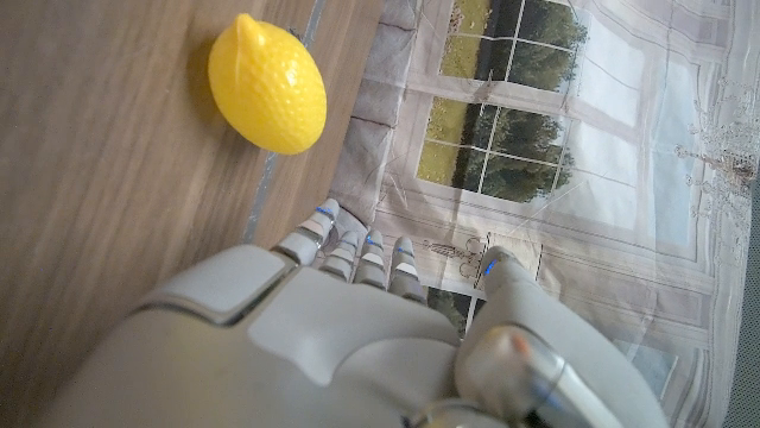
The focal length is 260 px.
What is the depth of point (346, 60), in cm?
37.2
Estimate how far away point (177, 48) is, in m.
0.118
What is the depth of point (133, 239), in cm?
12.3
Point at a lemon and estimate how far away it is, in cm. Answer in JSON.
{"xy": [265, 77], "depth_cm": 12.4}
